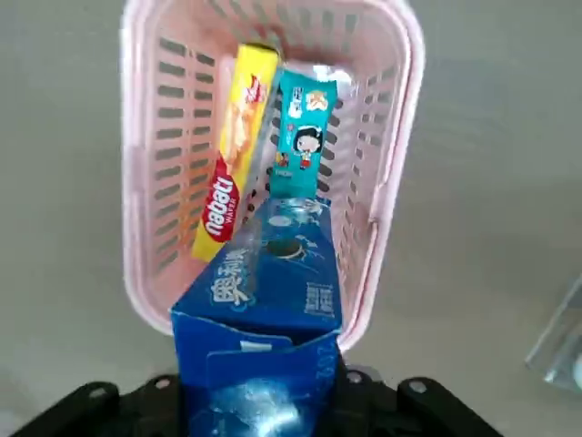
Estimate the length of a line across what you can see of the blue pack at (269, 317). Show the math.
Physical span ≈ 5.0 cm
Opposite edges: (172, 317), (341, 317)
Span in the image = 341 − 172 = 169 px
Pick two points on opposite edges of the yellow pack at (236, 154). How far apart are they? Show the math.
Physical span ≈ 2.9 cm
Opposite edges: (219, 151), (252, 158)
Span in the image = √((252 − 219)² + (158 − 151)²) = 34 px
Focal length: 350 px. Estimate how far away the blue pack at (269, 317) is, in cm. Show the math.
Depth = focal length × physical span ÷ span in the image = 350 × 5.0 ÷ 169 = 10.4 cm
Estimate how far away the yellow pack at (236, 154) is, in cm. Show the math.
Depth = focal length × physical span ÷ span in the image = 350 × 2.9 ÷ 34 = 29.9 cm
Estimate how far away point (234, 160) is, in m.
0.305
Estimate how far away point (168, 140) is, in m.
0.296
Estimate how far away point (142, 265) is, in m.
0.288
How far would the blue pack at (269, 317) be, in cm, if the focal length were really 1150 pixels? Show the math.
Depth = focal length × physical span ÷ span in the image = 1150 × 5.0 ÷ 169 = 34.0 cm
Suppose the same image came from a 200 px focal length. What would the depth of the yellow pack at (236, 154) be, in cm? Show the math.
Depth = focal length × physical span ÷ span in the image = 200 × 2.9 ÷ 34 = 17.1 cm
